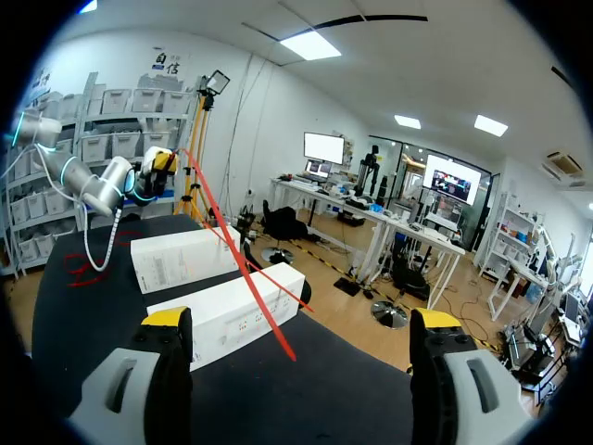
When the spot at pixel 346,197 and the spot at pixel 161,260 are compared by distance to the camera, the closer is the spot at pixel 161,260.
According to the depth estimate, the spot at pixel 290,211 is 1.98 metres from the camera.
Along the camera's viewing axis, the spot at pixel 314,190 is 2.15 metres out.
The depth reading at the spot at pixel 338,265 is 2.23 metres.
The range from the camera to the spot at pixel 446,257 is 3.18 metres.
